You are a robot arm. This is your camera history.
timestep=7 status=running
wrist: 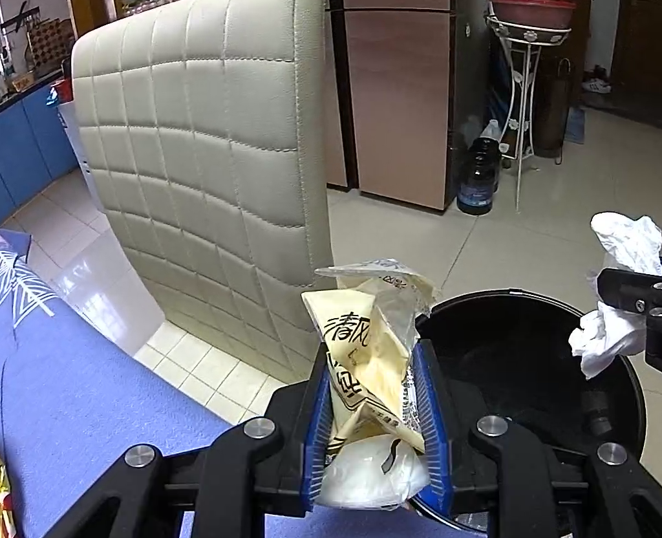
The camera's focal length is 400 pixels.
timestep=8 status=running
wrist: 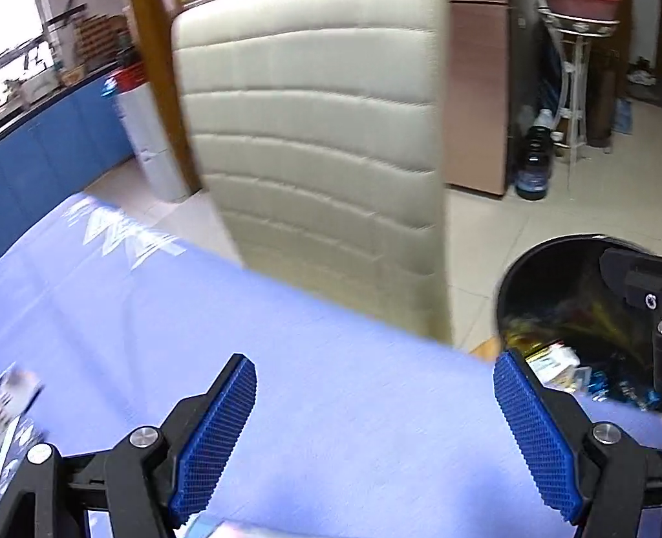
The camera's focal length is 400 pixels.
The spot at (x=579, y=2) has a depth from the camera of 956 millimetres.
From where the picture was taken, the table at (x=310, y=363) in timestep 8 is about 236 millimetres away.
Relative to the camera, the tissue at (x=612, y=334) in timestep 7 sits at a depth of 136 millimetres.
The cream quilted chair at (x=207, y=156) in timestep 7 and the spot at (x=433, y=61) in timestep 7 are 1074 millimetres apart.
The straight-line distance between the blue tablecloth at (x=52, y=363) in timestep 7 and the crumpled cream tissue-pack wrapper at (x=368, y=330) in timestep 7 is 271 millimetres.
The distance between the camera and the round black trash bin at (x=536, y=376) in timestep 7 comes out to 345 millimetres.
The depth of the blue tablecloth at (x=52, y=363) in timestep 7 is 249 millimetres.
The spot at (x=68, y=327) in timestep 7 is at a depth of 277 millimetres.
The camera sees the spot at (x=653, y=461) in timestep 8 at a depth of 58 millimetres.
